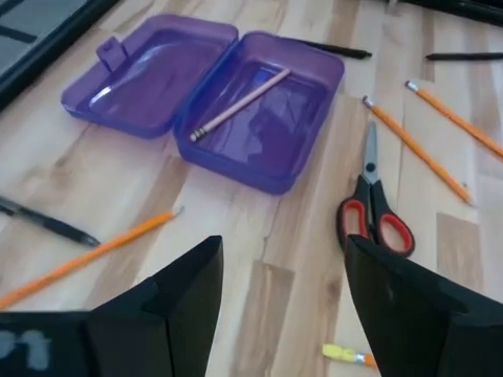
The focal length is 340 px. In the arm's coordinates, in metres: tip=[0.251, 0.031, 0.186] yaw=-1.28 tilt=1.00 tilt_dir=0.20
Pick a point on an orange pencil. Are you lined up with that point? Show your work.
Orange pencil: at (37, 284)
Spot straight below the gripper: (239, 365)
Gap right in the picture ≈ -0.168 m
Gap up in the picture ≈ 0.056 m
Picture right, in the arm's axes = (cos(yaw), sin(yaw)) = (cos(-1.28), sin(-1.28)) = (0.287, -0.958)
Picture up, in the arm's axes = (-sin(yaw), cos(yaw)) = (0.958, 0.287)
Move = gap right × picture right + gap up × picture up = -0.168 × (0.287, -0.958) + 0.056 × (0.958, 0.287) = (0.005, 0.177) m
Goal = tip + move = (0.251, 0.031) + (0.005, 0.177) = (0.256, 0.208) m
Length of the move = √(0.005² + 0.177²) = 0.177 m
Lined up (within 0.02 m)? 0.177 ≥ 0.02, so no
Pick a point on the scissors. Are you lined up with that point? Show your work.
Scissors: at (367, 199)
Spot straight below the gripper: (239, 365)
Gap right in the picture ≈ 0.127 m
Gap up in the picture ≈ 0.156 m
Picture right, in the arm's axes = (cos(yaw), sin(yaw)) = (cos(-1.28), sin(-1.28)) = (0.287, -0.958)
Picture up, in the arm's axes = (-sin(yaw), cos(yaw)) = (0.958, 0.287)
Move = gap right × picture right + gap up × picture up = 0.127 × (0.287, -0.958) + 0.156 × (0.958, 0.287) = (0.186, -0.077) m
Goal = tip + move = (0.251, 0.031) + (0.186, -0.077) = (0.437, -0.046) m
Length of the move = √(0.186² + (-0.077)²) = 0.201 m
Lined up (within 0.02 m)? 0.201 ≥ 0.02, so no
